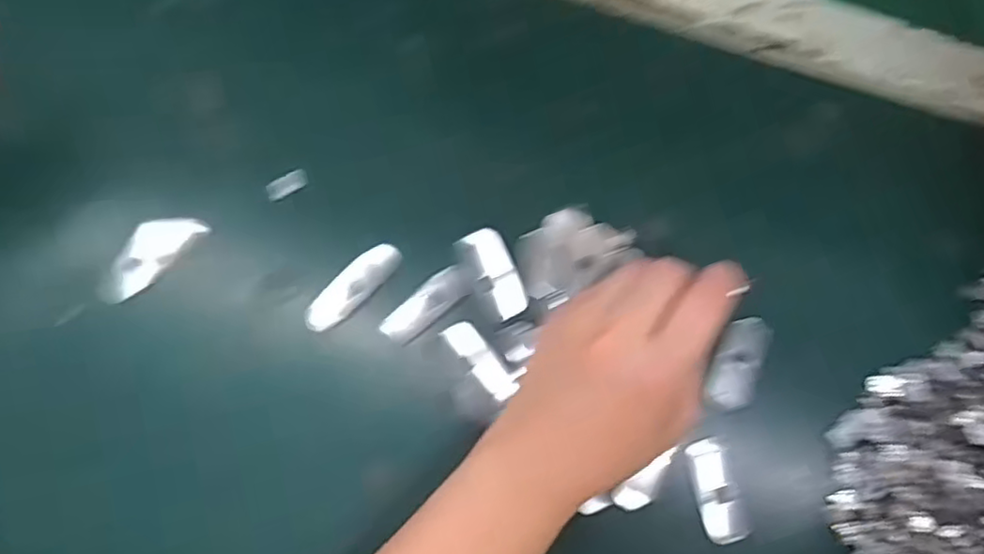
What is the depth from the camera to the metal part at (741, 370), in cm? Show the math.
Edges: (752, 316), (721, 412)
True size across the line of sight ~ 5.3 cm
Apparent size = sqrt((752 - 721)**2 + (412 - 316)**2) = 101 px
Focal length ~ 650 px
Distance from the camera = focal length * true size / apparent size = 650 * 5.3 / 101 = 34.1 cm
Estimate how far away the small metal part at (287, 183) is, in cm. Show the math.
Edges: (267, 195), (307, 174)
True size across the line of sight ~ 2.5 cm
Apparent size = sqrt((307 - 267)**2 + (195 - 174)**2) = 45 px
Distance from the camera = focal length * true size / apparent size = 650 * 2.5 / 45 = 36.1 cm
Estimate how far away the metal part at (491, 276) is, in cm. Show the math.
Edges: (471, 232), (516, 317)
True size across the line of sight ~ 5.0 cm
Apparent size = sqrt((516 - 471)**2 + (317 - 232)**2) = 96 px
Distance from the camera = focal length * true size / apparent size = 650 * 5.0 / 96 = 33.9 cm
